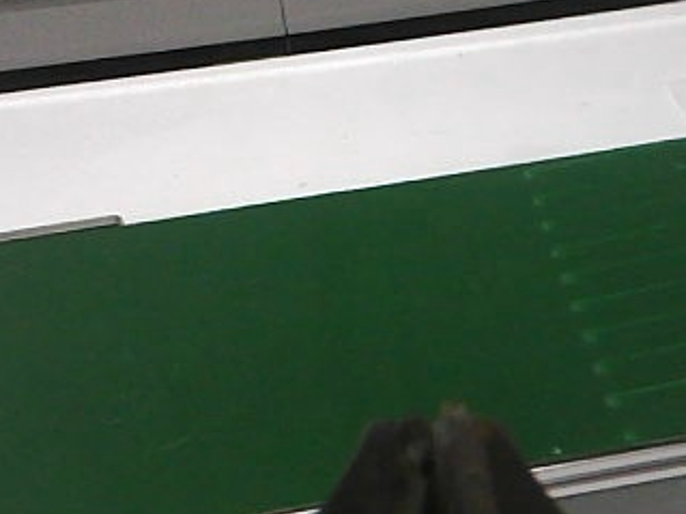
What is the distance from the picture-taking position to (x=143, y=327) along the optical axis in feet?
1.350

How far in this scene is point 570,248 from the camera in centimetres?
41.6

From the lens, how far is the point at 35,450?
37.8 cm

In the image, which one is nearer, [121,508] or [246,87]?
[121,508]

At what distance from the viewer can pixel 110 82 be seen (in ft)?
2.085

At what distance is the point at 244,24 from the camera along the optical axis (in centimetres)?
62.5

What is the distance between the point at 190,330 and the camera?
1.339 feet

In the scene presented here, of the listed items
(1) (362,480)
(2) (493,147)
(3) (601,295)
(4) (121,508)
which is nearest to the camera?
(1) (362,480)

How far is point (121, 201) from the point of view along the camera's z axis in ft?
1.850

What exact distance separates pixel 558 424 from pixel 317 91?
0.308 metres

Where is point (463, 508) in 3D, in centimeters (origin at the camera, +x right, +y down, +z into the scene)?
(1.1, 2.3, 9.6)

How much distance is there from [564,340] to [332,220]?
0.113 metres

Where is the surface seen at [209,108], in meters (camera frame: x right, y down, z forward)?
(-0.076, -0.085, 0.610)

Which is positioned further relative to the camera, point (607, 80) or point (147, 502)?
point (607, 80)

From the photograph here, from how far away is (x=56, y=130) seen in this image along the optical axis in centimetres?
60.8

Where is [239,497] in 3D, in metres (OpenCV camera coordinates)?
(-0.034, 0.080, 0.355)

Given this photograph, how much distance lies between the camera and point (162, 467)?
1.203 feet

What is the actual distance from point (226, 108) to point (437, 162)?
0.427 feet

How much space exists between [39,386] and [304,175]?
211mm

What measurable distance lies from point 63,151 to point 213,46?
109 millimetres

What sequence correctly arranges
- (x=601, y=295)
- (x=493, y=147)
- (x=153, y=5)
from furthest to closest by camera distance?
(x=153, y=5) > (x=493, y=147) > (x=601, y=295)

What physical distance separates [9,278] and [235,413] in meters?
0.121

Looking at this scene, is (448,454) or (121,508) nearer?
(448,454)
